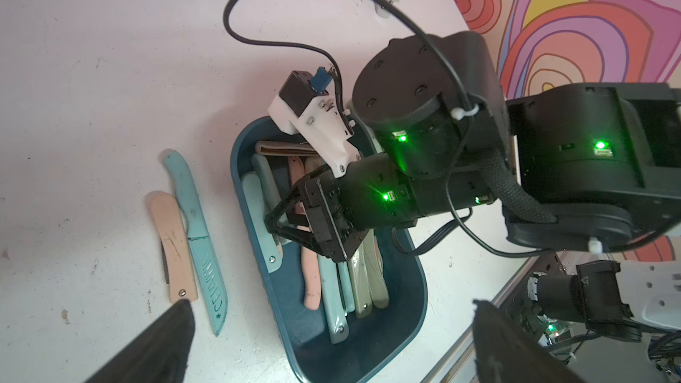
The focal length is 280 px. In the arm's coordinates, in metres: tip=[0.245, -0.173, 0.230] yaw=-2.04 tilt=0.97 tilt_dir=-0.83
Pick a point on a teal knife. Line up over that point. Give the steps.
Teal knife: pixel (201, 247)
Going straight down, the gripper lands at: (229, 298)
Offset right in the picture ≈ -0.031 m
Offset up in the picture ≈ 0.041 m
Picture right, in the arm's axes = (cos(yaw), sin(yaw)) = (cos(-2.04), sin(-2.04)) = (-0.452, -0.892)
Picture up, in the arm's axes = (-sin(yaw), cos(yaw)) = (0.892, -0.452)
Move = offset right × picture right + offset up × picture up = -0.031 × (-0.452, -0.892) + 0.041 × (0.892, -0.452) = (0.051, 0.009) m
Target = tip + move = (0.245, -0.173) + (0.051, 0.009) = (0.296, -0.164) m
Length of the move = √(0.051² + 0.009²) = 0.052 m
Lined up already (within 0.02 m)? 0.052 ≥ 0.02, so no
